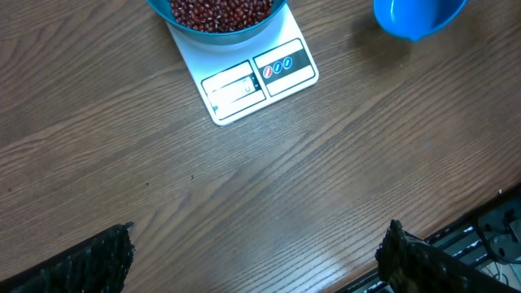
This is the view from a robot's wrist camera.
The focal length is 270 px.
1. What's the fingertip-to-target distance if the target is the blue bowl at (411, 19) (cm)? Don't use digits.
thirty-six centimetres
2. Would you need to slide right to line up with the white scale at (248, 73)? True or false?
false
